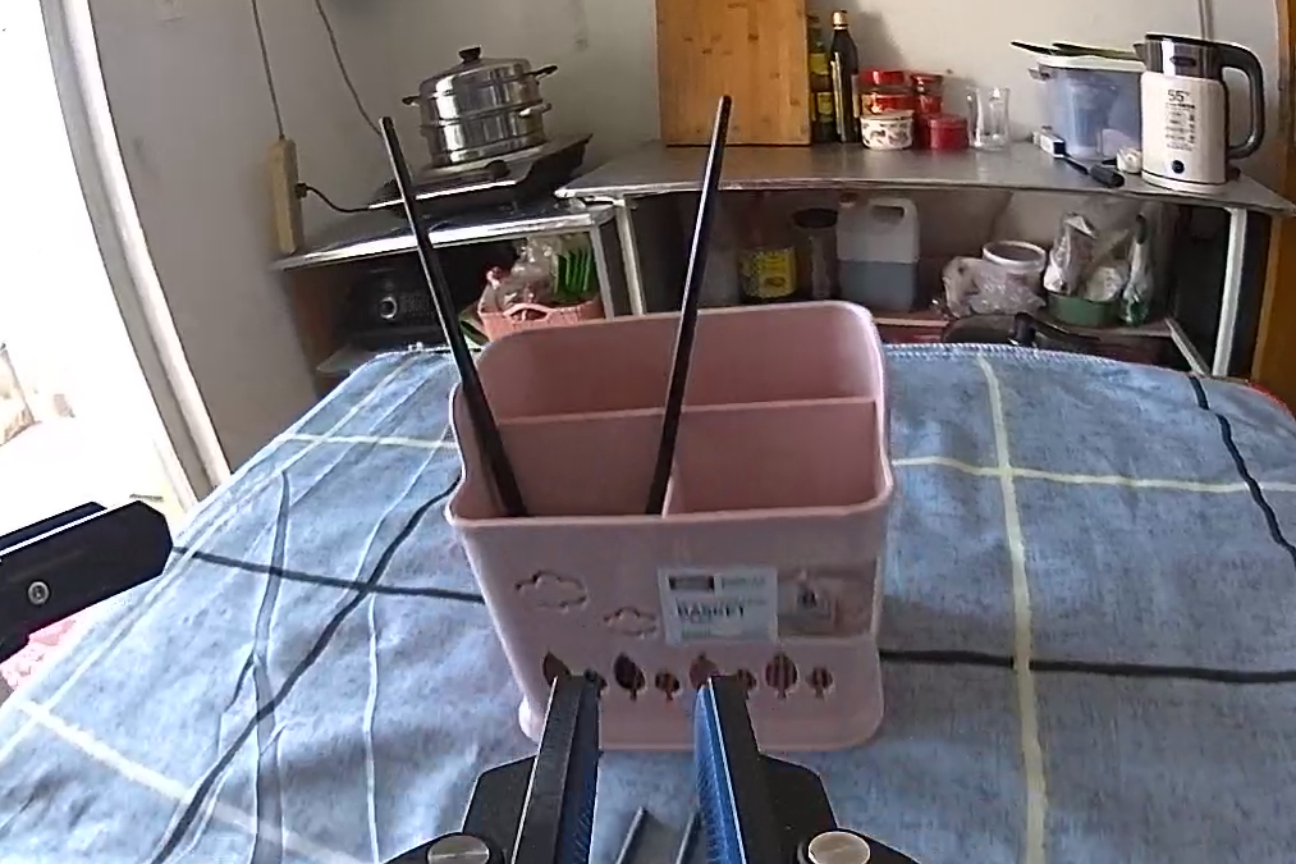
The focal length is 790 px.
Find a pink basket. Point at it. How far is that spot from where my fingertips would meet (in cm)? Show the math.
Where the fingertips would meet: pixel (646, 722), depth ≈ 12.9 cm
Pink basket: pixel (755, 577), depth ≈ 24.6 cm
Forward = object depth − fingertip depth = 24.6 − 12.9 = 11.7 cm
Right of the fingertips ≈ 3.5 cm
Down from the fingertips ≈ -1.4 cm
Straight-line distance = √(forward² + right² + down²) = √(11.7² + 3.5² + (-1.4)²) = 12.3 cm
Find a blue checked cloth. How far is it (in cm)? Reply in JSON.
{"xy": [1159, 688], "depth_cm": 26.4}
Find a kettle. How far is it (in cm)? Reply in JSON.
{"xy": [1189, 150], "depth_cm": 84.5}
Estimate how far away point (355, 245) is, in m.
1.340
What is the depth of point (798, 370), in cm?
29.7
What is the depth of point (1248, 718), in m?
0.238
